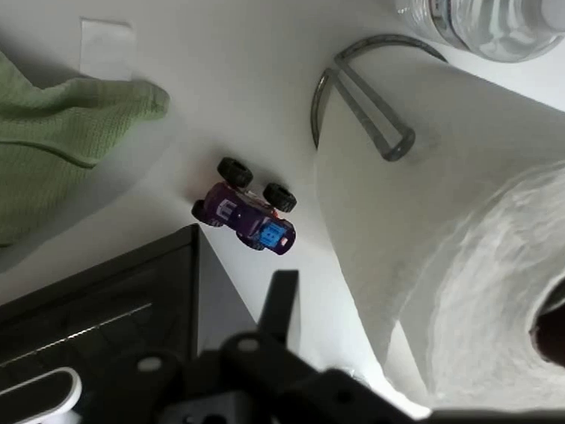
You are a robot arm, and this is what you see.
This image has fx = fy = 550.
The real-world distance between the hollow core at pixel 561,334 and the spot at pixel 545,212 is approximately 0.057 m.
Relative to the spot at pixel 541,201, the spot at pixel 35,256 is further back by 0.311 m.
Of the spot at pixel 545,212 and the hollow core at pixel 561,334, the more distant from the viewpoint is the hollow core at pixel 561,334.
